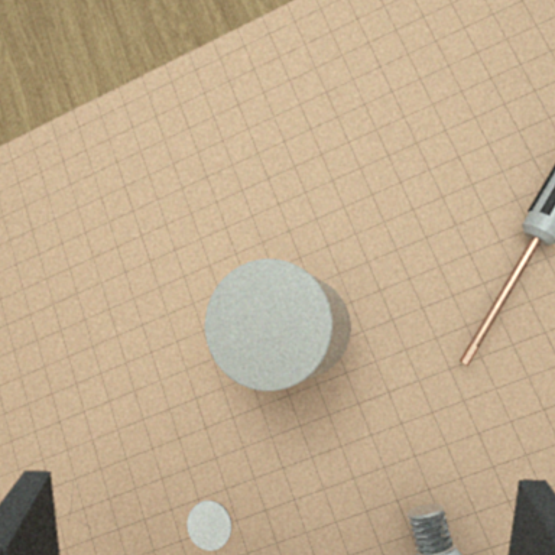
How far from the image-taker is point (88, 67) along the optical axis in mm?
1433

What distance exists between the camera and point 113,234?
0.332 metres

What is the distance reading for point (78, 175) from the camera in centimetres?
34.1

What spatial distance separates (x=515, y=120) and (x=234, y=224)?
153 millimetres

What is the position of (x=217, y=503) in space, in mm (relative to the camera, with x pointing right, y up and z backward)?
(-30, -113, -302)

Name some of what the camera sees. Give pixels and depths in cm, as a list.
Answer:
- cylinder (275, 325): 23.0 cm
- coin (210, 525): 30.2 cm

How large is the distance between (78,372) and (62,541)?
0.288 ft

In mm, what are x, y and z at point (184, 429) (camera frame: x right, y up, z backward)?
(-49, -79, -312)

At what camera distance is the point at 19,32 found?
1.490 metres

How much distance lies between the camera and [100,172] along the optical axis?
338 millimetres

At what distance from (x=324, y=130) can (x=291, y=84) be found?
0.034 meters

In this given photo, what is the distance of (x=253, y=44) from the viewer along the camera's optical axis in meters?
0.325

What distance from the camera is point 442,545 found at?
0.257m

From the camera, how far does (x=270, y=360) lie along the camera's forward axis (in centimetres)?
22.9
